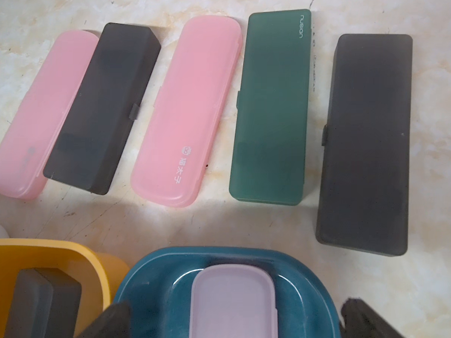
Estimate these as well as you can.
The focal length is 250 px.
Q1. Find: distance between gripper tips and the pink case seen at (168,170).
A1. The distance from the fingertips to the pink case seen at (168,170) is 201 mm.

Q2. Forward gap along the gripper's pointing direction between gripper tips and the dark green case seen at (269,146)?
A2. Along the tool axis, the dark green case seen at (269,146) sits beyond the tool tip by 179 mm.

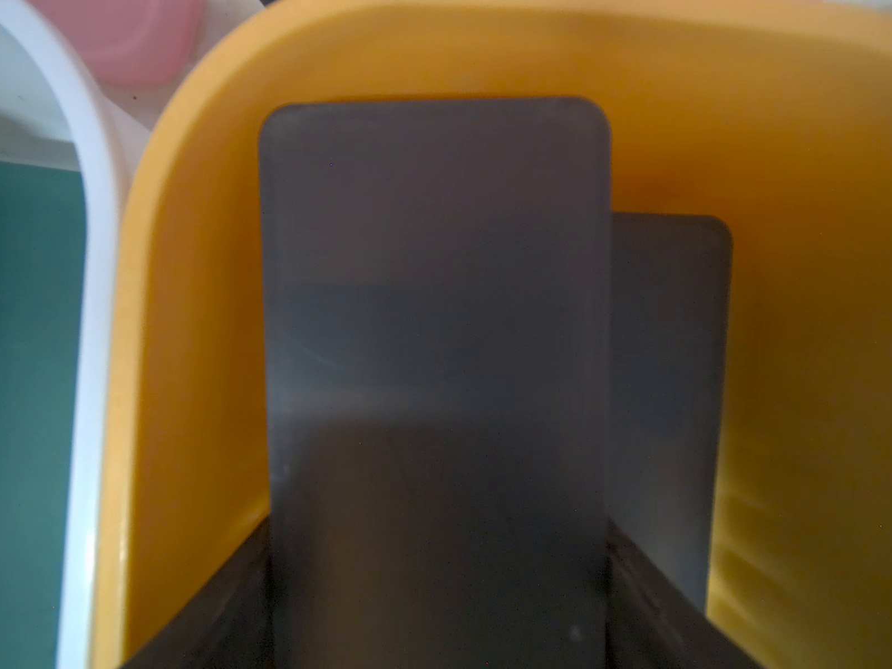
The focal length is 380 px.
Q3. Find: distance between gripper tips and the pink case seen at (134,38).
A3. The distance from the fingertips to the pink case is 194 mm.

